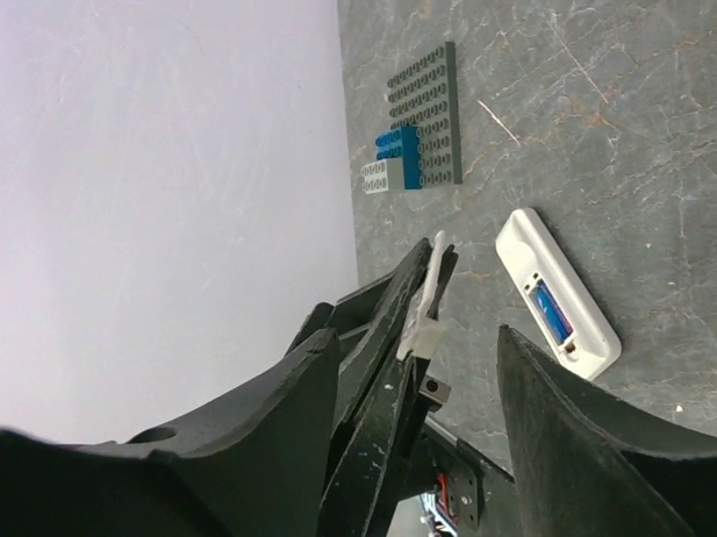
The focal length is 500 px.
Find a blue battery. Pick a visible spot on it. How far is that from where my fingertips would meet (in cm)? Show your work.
Where the fingertips would meet: pixel (416, 338), depth: about 14.9 cm
Blue battery: pixel (559, 326), depth: about 34.5 cm
Forward = object depth - fingertip depth = 34.5 - 14.9 = 19.6 cm
Right of the fingertips: about 9.6 cm
Down from the fingertips: about 1.5 cm
Straight-line distance = sqrt(forward^2 + right^2 + down^2) = sqrt(19.6^2 + 9.6^2 + 1.5^2) = 21.9 cm
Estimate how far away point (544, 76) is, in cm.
35.4
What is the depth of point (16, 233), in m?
0.630
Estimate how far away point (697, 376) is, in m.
0.276
